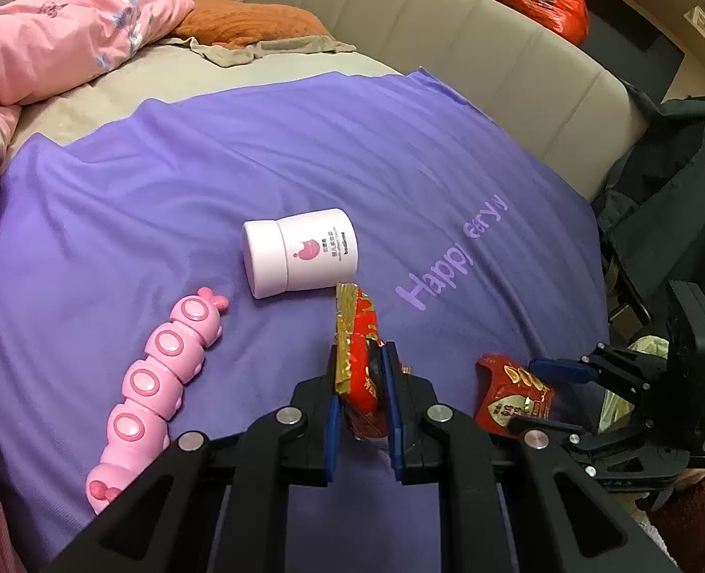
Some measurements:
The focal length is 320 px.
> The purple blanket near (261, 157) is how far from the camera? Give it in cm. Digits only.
27.7
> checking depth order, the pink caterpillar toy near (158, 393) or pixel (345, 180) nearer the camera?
pink caterpillar toy near (158, 393)
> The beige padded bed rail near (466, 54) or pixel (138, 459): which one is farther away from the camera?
beige padded bed rail near (466, 54)
